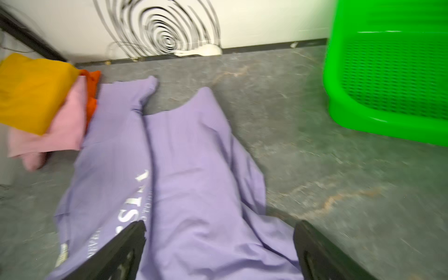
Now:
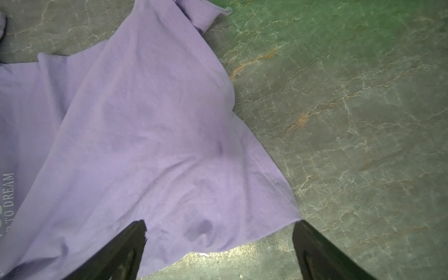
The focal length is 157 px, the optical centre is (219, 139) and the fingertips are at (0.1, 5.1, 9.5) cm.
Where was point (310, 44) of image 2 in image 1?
[425, 194]
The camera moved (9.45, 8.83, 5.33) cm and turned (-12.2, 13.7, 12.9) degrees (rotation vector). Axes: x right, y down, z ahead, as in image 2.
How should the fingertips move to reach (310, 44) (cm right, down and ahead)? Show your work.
Same point in image 1: (425, 194)
Lens distortion: small, but non-square pixels can throw off triangulation
Depth ≈ 22.6 cm
Right of the camera ≈ 13.3 cm
Down from the camera ≈ -12.9 cm
Offset = (right, down, depth) - fingertips = (13.3, -12.9, 22.6) - (0.1, 5.1, 9.5) = (13.2, -18.0, 13.1) cm
Would closing now pinch that exact spot? no
